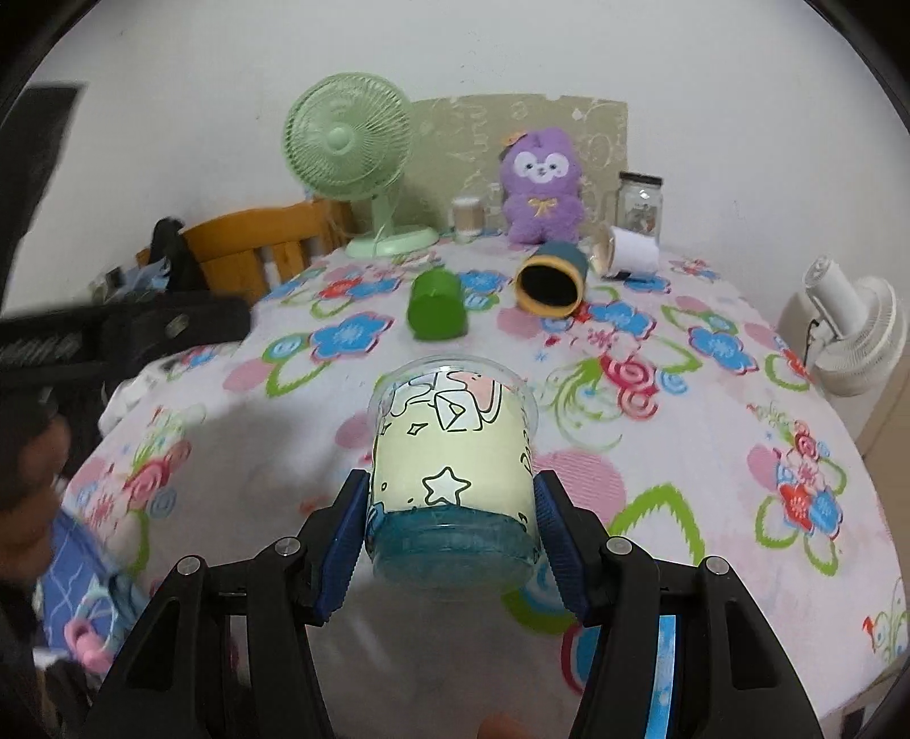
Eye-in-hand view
If the green cup and the purple plush toy swapped places, would the green cup end up closer to the camera than it is now? Format: JSON
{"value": "no"}
If the purple plush toy and the green desk fan got mixed up and traded places, where would the purple plush toy sit relative to the green desk fan afterward, right or left? Format: JSON
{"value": "left"}
If the purple plush toy and the green desk fan were packed in a box in reverse order from how the photo shows them, which side would the green desk fan be on, left or right? Format: JSON
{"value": "right"}
With scissors working up from the picture's bottom, which of the green cup or the green desk fan do they reach first? Format: JSON
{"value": "the green cup"}
Suppose the lens is sharp at the distance of the purple plush toy. Is the green cup blurry from being behind the focus or in front of the focus? Format: JSON
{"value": "in front of the focus"}
A graduated filter darkens the photo progressively toward its top edge. Which of the green cup or the purple plush toy gets darkened more? Format: JSON
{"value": "the purple plush toy"}
